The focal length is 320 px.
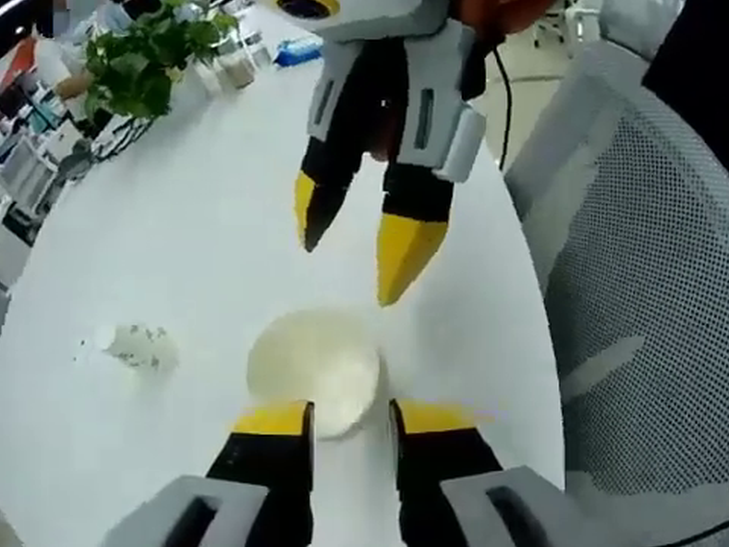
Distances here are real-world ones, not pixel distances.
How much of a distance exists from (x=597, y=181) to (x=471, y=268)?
5.83 inches

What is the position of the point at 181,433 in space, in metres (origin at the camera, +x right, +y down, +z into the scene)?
(-0.184, 0.169, 0.260)

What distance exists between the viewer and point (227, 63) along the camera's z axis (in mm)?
556

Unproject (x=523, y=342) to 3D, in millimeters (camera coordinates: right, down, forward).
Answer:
(135, 61, 246)

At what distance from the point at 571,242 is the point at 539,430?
17.8cm

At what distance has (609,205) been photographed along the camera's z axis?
213 millimetres

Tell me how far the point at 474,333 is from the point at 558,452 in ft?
0.43

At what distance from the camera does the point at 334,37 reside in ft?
0.42

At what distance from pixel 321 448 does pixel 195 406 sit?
0.14 m

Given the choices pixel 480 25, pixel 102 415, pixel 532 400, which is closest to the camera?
pixel 480 25

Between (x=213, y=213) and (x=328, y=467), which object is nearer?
(x=328, y=467)

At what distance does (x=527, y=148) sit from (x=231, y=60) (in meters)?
0.64

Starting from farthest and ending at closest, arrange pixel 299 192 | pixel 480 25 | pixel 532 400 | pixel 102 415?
pixel 102 415 > pixel 532 400 > pixel 299 192 > pixel 480 25

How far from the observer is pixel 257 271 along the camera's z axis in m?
0.34

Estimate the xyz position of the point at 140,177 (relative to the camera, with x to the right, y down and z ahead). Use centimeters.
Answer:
(-46.5, -19.3, 52.4)

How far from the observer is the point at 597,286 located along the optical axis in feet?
0.76

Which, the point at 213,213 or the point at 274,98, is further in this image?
the point at 274,98

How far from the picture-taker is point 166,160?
523mm

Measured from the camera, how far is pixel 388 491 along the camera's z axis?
0.21m

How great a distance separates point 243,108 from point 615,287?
0.65 m

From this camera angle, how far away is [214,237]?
0.38 metres

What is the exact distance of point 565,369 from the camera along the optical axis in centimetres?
27.1
